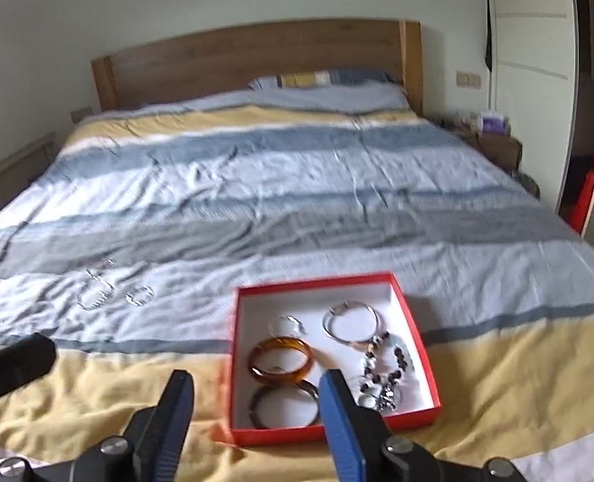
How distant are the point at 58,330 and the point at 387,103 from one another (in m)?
1.59

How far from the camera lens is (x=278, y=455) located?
0.29m

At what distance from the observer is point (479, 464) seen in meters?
0.26

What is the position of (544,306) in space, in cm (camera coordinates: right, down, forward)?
(36.3, 8.0, 41.8)

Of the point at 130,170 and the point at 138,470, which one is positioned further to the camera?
the point at 130,170

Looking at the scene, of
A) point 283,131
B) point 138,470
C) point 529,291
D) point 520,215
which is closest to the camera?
point 138,470

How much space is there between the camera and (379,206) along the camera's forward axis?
72.3cm

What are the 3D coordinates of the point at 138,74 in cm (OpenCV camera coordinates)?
(-87.7, -100.0, 175.7)

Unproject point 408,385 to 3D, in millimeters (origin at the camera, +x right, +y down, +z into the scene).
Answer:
(126, 153, 350)

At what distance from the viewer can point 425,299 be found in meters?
0.46

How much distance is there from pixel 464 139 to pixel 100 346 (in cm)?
181.9

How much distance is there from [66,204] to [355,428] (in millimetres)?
1062

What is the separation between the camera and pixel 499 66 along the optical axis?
1690mm

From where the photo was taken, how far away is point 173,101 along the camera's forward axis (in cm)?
184.0

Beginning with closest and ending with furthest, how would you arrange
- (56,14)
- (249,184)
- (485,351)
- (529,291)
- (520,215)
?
1. (485,351)
2. (529,291)
3. (520,215)
4. (249,184)
5. (56,14)

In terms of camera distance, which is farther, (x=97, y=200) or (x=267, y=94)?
(x=267, y=94)

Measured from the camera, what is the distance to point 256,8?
64.83 inches

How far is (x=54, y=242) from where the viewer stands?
678 mm

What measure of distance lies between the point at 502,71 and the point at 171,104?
6.116ft

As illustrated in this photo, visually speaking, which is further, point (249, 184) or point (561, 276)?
point (249, 184)

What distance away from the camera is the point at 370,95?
159.3 cm

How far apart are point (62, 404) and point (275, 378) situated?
25.8cm

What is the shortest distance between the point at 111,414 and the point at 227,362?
0.15m
